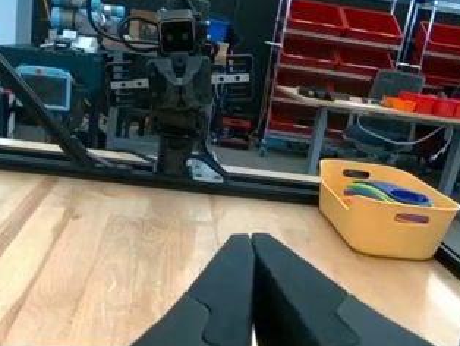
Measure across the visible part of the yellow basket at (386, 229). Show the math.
Physical size ≈ 18.2 cm
Opposite edges: (320, 202), (452, 221)
Size in pixels = √((452 − 320)² + (221 − 202)²) = 133 px
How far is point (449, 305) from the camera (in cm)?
51.5
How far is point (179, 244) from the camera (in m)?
0.570
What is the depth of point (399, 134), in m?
3.765
